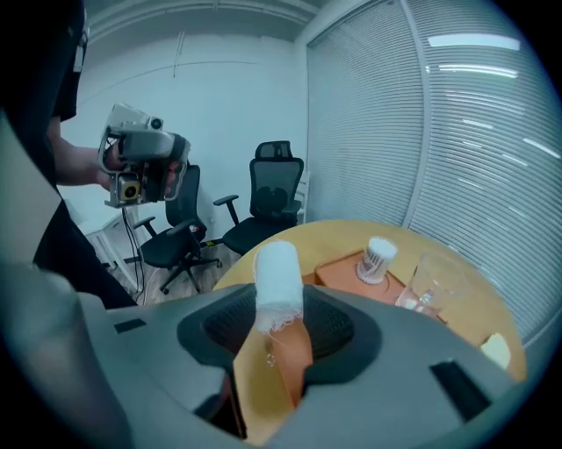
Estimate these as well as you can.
Compare the depth of the spot at x=282, y=226 and the spot at x=401, y=269. Which is farther?
the spot at x=282, y=226
Compare the depth of the spot at x=368, y=205 and the spot at x=349, y=210. Which is farther?
the spot at x=349, y=210
Compare the depth of the spot at x=354, y=111 and the spot at x=325, y=153. Which is farther?
the spot at x=325, y=153
Give me the range from the camera to the spot at x=337, y=243. Round it.
0.45m
what's the real distance the spot at x=368, y=205 to the spot at x=401, y=269
Round it.
0.65m
